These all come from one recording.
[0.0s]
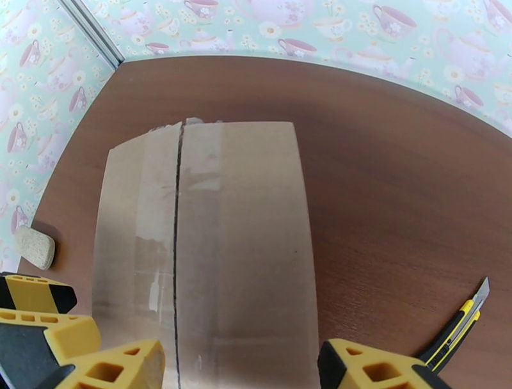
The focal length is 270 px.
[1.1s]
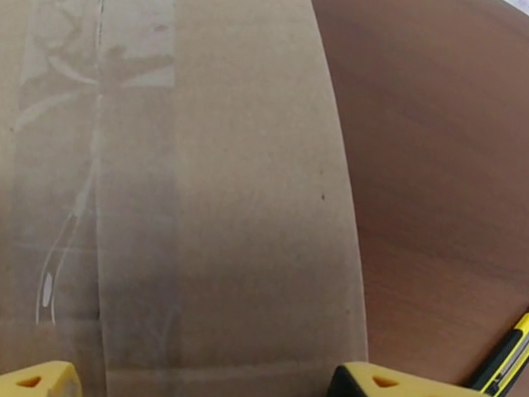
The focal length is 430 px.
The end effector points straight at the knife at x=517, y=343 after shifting 21.6 centimetres to the right and 12.7 centimetres down.
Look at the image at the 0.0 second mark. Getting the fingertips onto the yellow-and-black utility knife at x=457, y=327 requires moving 23.1 centimetres to the right, 11.8 centimetres down and 6.4 centimetres forward.
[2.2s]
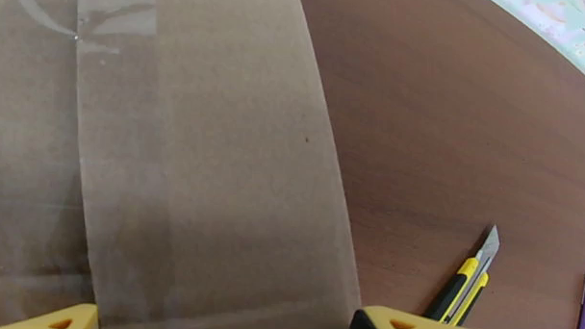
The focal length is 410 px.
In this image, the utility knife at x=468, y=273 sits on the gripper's right.
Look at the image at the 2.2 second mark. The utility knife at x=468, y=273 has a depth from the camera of 26.3 centimetres.
